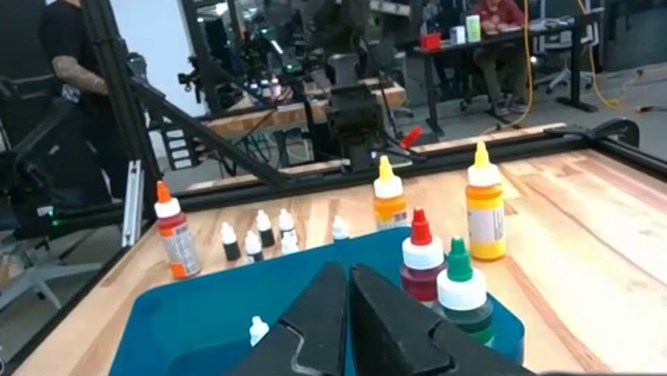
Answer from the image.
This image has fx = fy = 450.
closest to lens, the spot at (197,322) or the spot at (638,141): the spot at (197,322)
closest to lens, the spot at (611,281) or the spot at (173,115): the spot at (611,281)
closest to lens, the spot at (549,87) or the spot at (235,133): the spot at (235,133)
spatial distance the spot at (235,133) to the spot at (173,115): 104 cm
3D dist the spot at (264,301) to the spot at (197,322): 6 cm
